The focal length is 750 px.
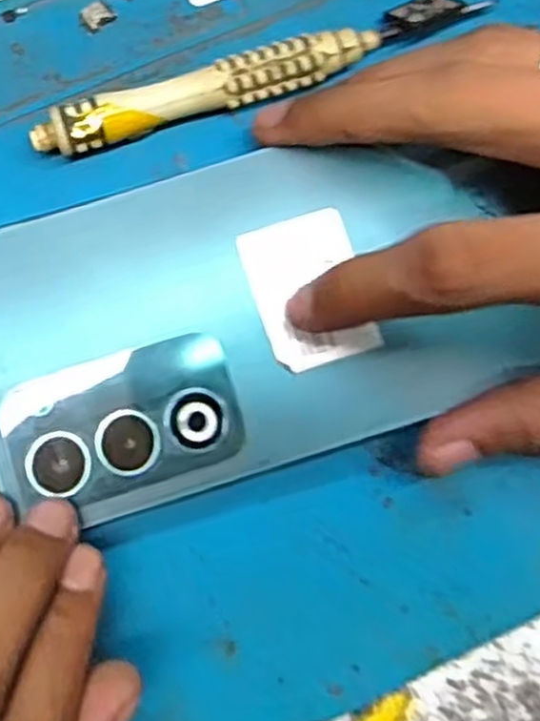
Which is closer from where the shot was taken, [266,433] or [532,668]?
[266,433]

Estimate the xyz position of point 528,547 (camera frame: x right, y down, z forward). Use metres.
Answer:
(0.061, 0.043, 0.206)

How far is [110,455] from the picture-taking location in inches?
7.01

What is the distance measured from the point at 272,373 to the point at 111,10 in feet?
0.35

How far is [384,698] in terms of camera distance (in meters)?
0.20

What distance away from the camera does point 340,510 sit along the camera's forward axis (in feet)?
0.65

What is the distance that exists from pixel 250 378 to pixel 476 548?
0.231ft

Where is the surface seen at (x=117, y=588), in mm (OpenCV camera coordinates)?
(-37, 53, 187)

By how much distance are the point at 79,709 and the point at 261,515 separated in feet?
0.21

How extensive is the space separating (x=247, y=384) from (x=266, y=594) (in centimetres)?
5.2

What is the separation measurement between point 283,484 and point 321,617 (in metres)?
0.03

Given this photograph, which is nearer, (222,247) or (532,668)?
(222,247)

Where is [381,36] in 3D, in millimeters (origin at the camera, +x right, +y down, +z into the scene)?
(30, -86, 196)

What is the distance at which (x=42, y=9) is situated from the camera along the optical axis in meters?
0.19

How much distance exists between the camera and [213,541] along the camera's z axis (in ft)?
0.64

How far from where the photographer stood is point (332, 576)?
0.20m

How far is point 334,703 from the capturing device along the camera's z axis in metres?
0.20

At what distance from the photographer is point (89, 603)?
16.3cm

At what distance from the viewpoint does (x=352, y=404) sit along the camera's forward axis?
7.40 inches
